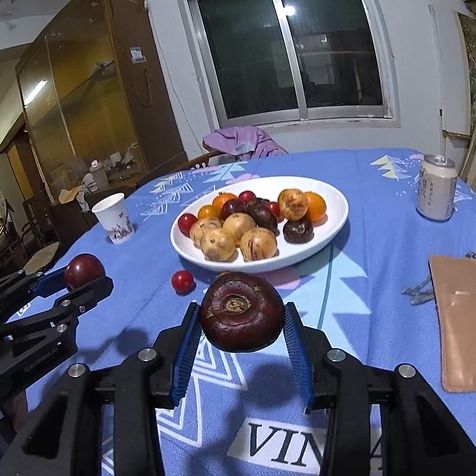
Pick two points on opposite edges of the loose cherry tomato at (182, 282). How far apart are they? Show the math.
Actual size ≈ 3.0 cm
Edges: (178, 271), (188, 294)
Apparent size = √((188 − 178)² + (294 − 271)²) = 25 px
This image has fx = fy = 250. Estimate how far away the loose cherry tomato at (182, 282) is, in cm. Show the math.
Depth = focal length × actual size / apparent size = 250 × 3.0 / 25 = 30.0 cm
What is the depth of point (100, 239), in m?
0.476
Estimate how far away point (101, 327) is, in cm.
26.1
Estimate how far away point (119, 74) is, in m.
0.904
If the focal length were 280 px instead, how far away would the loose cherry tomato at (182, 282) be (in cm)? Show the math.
Depth = focal length × actual size / apparent size = 280 × 3.0 / 25 = 33.6 cm
